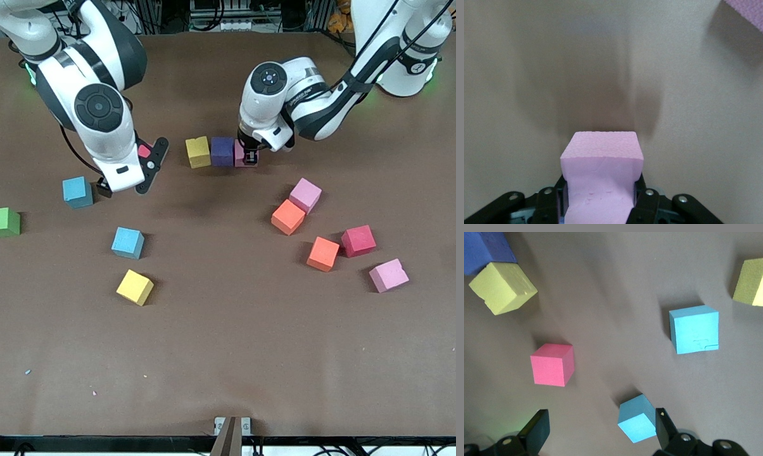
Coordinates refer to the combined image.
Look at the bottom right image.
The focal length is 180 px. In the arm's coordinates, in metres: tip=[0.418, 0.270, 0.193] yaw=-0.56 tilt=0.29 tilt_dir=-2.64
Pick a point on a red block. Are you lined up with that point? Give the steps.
Red block: pixel (553, 364)
Spot straight below the gripper: (622, 338)
Offset right in the image ≈ -0.117 m
Offset up in the image ≈ -0.032 m
Image right, in the arm's axes = (cos(yaw), sin(yaw)) = (cos(-0.56), sin(-0.56)) = (0.847, -0.531)
Image up, in the arm's axes = (-sin(yaw), cos(yaw)) = (0.531, 0.847)
Move = offset right × image right + offset up × image up = -0.117 × (0.847, -0.531) + (-0.032) × (0.531, 0.847) = (-0.116, 0.035) m
Goal = tip + move = (0.418, 0.270) + (-0.116, 0.035) = (0.302, 0.305) m
Distance to move = √((-0.116)² + 0.035²) = 0.121 m
Lined up (within 0.02 m)? 0.121 ≥ 0.02, so no
